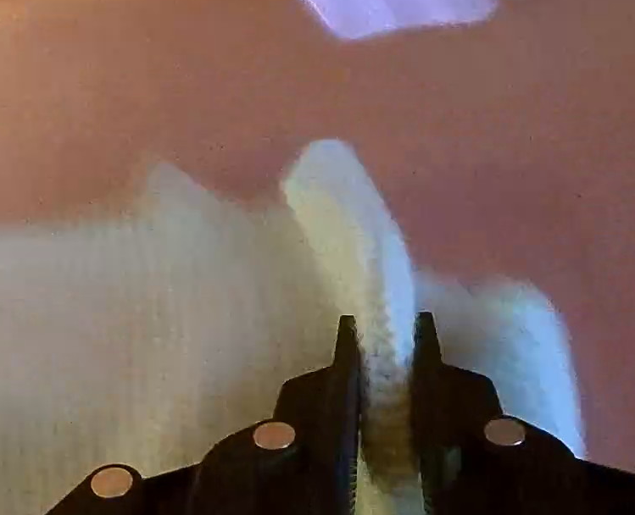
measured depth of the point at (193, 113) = 9.2 inches
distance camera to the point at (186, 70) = 9.7 inches
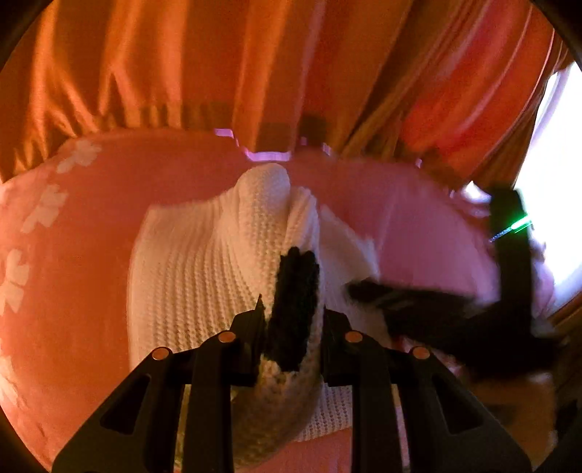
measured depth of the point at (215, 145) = 16.1 inches
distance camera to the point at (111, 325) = 6.7 inches
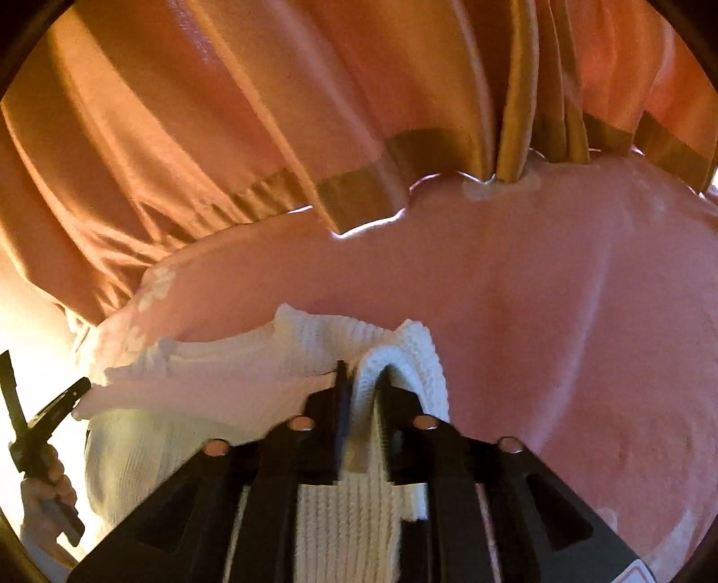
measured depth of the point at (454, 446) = 2.7 inches
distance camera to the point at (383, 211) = 12.6 inches
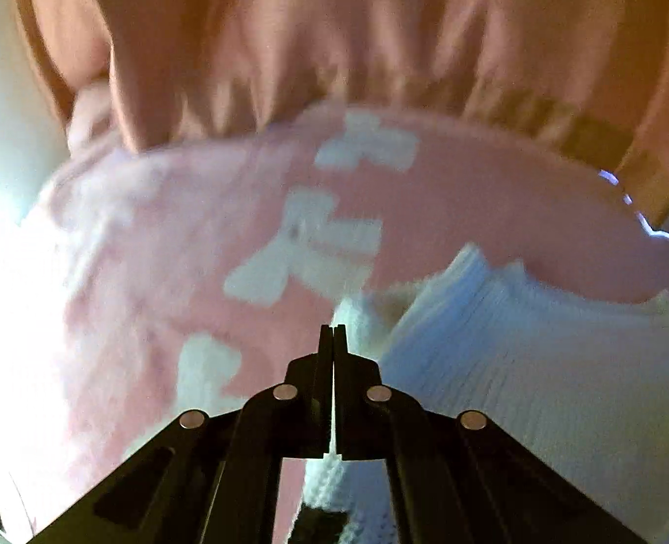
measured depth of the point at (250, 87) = 10.9 inches
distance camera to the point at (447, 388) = 6.2 inches
